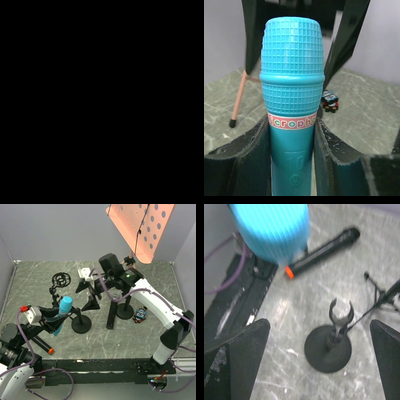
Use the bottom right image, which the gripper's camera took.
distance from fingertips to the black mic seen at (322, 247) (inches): 15.1
